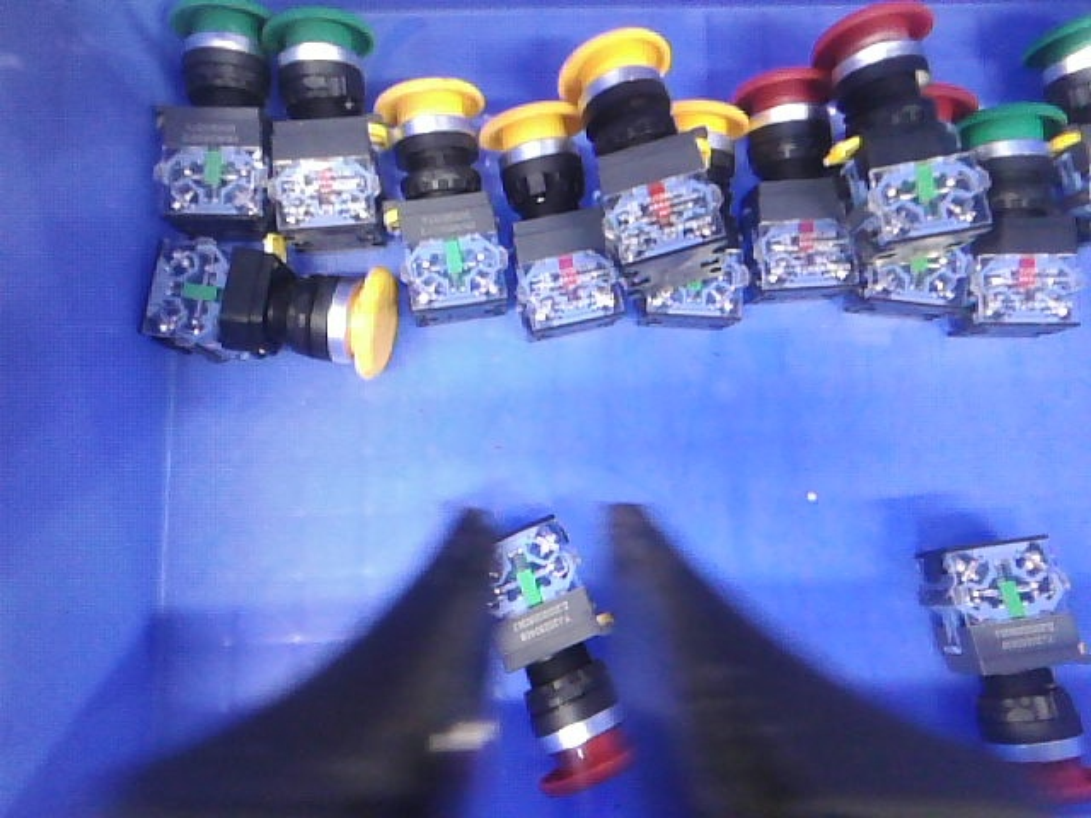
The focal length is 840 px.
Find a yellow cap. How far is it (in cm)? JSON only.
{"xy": [616, 50], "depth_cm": 27.0}
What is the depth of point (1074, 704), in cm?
26.3
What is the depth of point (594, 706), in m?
0.259
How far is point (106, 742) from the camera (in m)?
0.248
